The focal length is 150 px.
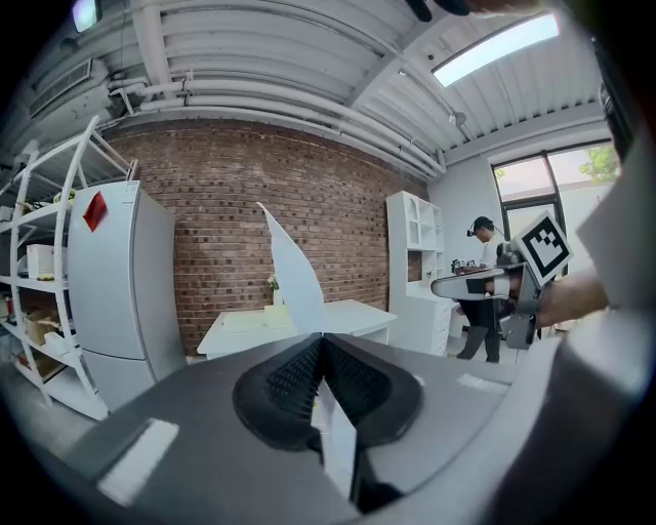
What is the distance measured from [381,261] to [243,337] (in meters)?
1.614

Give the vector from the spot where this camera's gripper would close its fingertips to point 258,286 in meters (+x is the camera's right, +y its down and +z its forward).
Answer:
(-0.561, 0.162, 1.092)

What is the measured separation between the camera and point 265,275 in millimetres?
1231

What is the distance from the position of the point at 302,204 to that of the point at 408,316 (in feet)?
5.299

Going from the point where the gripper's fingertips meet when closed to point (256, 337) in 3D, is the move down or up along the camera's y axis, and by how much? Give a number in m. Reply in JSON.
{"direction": "down", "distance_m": 0.353}

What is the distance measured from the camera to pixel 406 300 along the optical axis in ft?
5.153

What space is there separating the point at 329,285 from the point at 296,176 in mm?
1101

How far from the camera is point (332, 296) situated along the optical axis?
150.1 cm

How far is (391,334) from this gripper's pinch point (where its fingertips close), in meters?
2.041

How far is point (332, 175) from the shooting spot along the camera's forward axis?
5.056ft

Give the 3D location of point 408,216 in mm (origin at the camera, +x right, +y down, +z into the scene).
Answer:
(931, -493, 1598)

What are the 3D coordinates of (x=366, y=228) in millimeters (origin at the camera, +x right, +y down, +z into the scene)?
(459, -369, 1716)

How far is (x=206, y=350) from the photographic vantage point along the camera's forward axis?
1.787 feet

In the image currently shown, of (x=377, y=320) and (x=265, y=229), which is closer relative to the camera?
(x=377, y=320)

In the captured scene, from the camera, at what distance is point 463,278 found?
0.167 metres

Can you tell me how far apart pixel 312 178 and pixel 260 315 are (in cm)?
132.3

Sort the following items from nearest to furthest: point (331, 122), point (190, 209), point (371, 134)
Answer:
point (190, 209), point (331, 122), point (371, 134)

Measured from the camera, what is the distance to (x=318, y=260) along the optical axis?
1.443 metres

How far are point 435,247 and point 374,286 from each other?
105.6 cm

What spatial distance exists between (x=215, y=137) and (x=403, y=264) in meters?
2.281

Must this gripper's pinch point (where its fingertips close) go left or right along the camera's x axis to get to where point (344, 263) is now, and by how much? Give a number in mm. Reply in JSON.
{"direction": "right", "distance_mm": 184}

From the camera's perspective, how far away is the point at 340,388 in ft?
0.265

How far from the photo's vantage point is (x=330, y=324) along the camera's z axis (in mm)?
955

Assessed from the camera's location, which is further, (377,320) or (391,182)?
(391,182)

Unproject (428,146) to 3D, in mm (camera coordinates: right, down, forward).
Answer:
(1711, -1908, 1947)

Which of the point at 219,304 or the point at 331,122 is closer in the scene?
the point at 219,304

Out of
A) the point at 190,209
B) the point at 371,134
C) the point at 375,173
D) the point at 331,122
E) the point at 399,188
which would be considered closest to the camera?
the point at 190,209
